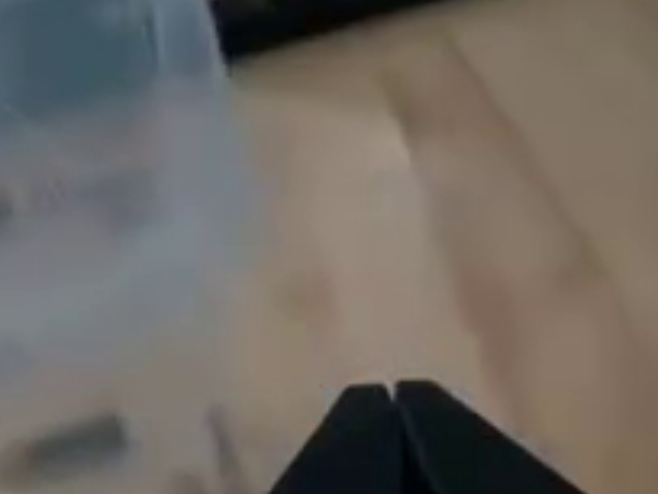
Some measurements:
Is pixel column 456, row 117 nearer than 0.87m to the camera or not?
Yes.

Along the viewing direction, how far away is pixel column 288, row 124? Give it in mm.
About 515mm from the camera.

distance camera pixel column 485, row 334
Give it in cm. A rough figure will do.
That's 35cm.

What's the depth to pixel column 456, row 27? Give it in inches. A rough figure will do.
It's 22in away.

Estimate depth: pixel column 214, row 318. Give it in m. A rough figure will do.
About 0.39m from the camera.

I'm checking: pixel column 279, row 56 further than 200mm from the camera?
Yes.

